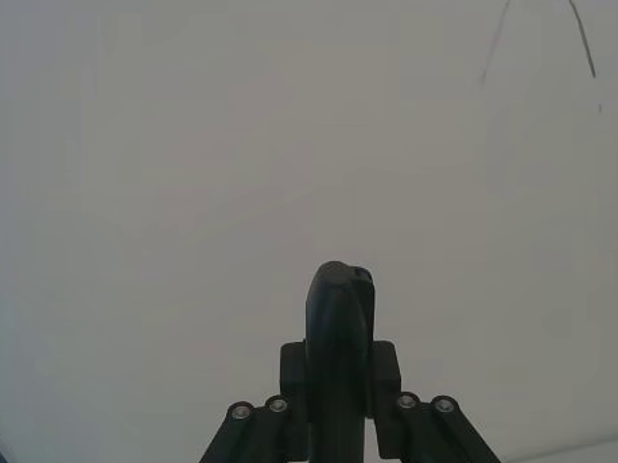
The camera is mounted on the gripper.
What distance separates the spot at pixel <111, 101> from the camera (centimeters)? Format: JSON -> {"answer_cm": 52.4}
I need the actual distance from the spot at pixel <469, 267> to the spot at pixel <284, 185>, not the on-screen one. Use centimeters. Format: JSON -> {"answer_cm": 19.0}
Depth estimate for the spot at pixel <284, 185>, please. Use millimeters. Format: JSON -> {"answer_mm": 512}
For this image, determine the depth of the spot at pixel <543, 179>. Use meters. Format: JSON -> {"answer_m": 0.449}
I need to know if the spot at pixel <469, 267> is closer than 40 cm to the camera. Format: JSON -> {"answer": false}
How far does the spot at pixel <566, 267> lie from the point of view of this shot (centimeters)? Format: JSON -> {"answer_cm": 46.6}
